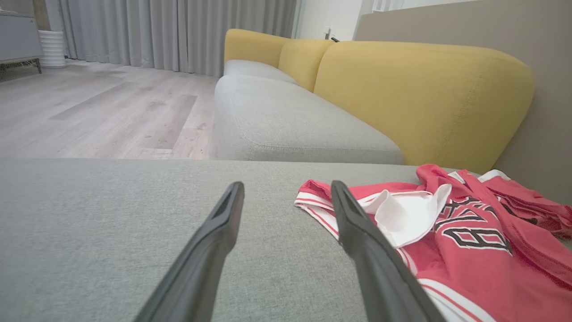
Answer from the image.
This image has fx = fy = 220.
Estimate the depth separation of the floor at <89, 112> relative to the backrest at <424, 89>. In this image, the floor at <89, 112> is behind the backrest at <424, 89> by roughly 62.2 cm.
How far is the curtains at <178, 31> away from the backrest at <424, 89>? The segment joining the curtains at <178, 31> and the backrest at <424, 89> has a length of 329.8 cm.
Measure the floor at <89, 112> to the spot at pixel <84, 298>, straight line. The 3D distance between the floor at <89, 112> and the spot at pixel <84, 298> comes to 169.1 cm.
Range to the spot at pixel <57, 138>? From the viewpoint of this photo, the spot at pixel <57, 138> is 101.5 cm away.
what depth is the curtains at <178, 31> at Along the camera's viewing axis, the curtains at <178, 31> is 286.8 cm out.
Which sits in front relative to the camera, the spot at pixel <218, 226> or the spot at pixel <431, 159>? Out of the spot at pixel <218, 226> and the spot at pixel <431, 159>, closest to the camera is the spot at pixel <218, 226>.
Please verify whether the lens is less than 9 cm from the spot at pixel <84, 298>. no
